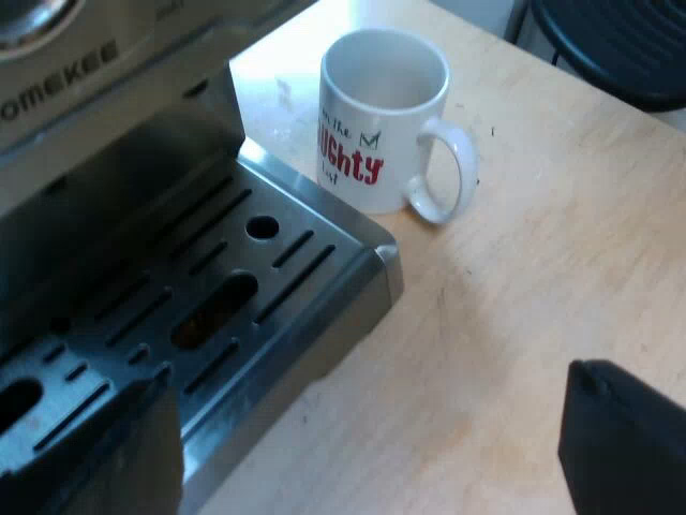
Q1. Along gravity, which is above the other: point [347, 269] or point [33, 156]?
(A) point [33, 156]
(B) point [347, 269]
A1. A

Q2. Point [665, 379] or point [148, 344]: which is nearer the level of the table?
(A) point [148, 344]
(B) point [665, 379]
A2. B

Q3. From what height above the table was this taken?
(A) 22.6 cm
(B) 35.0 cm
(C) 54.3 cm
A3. B

